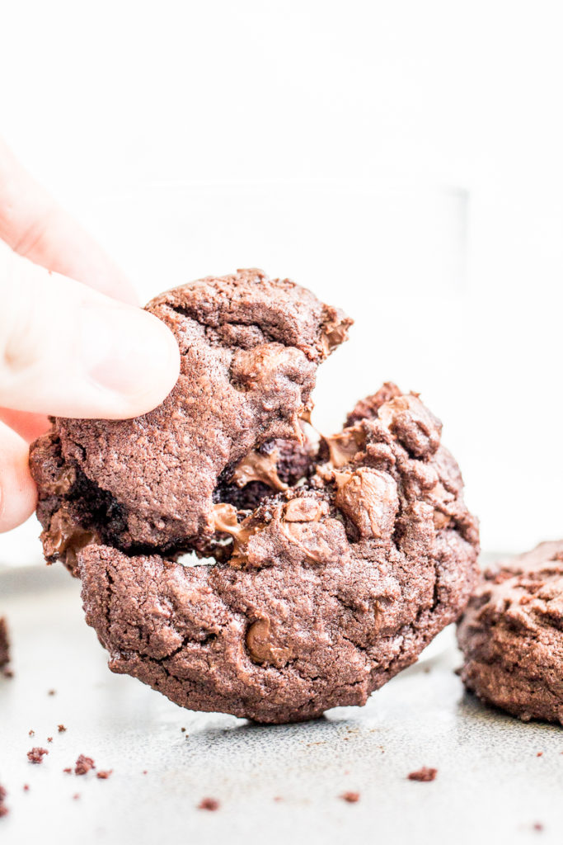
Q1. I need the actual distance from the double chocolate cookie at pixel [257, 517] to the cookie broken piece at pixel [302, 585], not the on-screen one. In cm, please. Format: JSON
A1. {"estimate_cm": 1.4}

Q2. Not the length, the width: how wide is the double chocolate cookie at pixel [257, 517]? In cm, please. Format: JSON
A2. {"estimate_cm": 7.7}

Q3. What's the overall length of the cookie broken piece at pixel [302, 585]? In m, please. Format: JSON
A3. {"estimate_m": 0.067}

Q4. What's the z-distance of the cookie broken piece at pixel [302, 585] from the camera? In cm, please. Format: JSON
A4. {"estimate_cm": 20.8}

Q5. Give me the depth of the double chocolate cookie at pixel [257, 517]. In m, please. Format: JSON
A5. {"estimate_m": 0.213}

